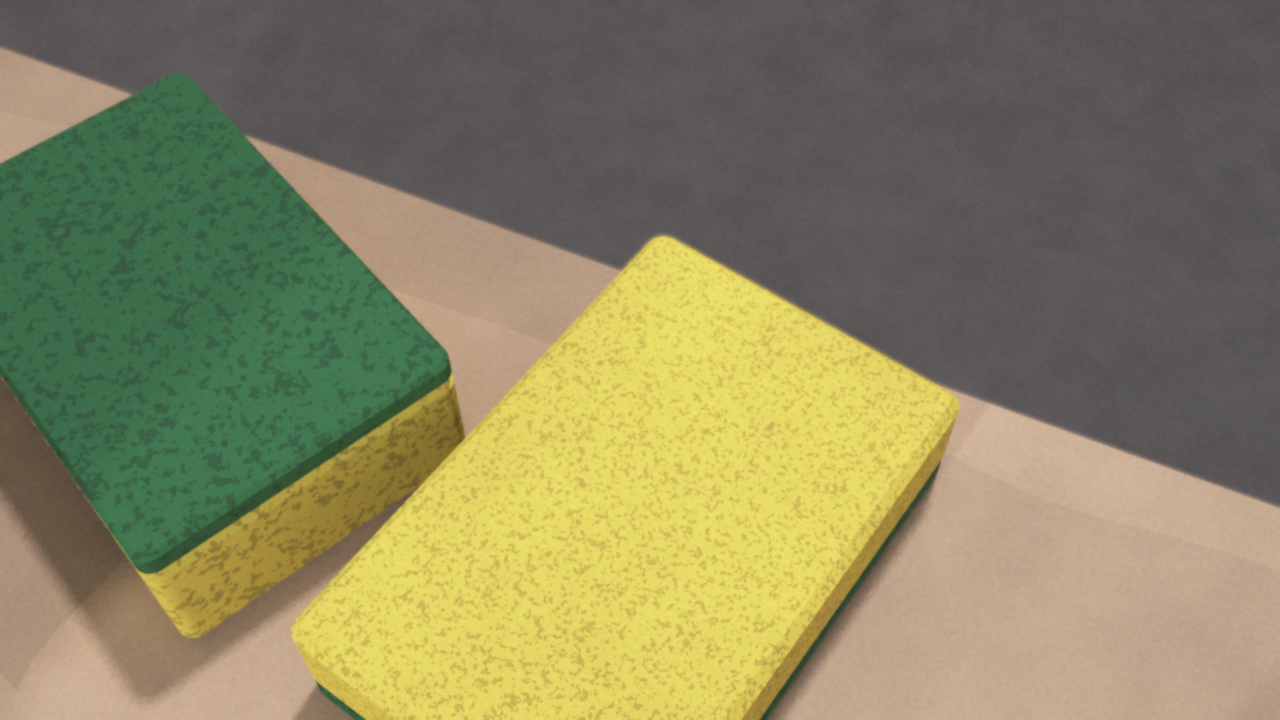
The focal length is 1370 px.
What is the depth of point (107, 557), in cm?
26.3
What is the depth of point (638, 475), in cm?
24.3
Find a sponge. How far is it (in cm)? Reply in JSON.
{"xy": [639, 517], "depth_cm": 23.8}
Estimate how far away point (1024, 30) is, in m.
1.54
